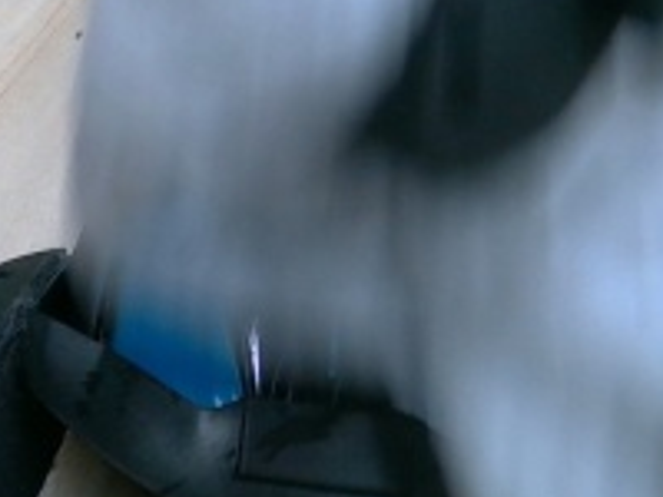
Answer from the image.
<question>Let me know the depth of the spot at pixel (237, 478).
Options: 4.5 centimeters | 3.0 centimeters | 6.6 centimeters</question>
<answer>6.6 centimeters</answer>
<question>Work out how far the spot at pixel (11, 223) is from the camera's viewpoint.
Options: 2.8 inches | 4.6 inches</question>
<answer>4.6 inches</answer>
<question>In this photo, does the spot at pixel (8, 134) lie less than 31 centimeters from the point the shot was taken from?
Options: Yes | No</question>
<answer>Yes</answer>
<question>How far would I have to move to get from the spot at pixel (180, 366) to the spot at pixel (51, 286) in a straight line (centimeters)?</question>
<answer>2.0 centimeters</answer>
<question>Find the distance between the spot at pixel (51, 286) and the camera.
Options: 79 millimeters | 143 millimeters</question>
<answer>79 millimeters</answer>
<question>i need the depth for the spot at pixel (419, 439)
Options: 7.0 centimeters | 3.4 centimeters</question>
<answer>7.0 centimeters</answer>
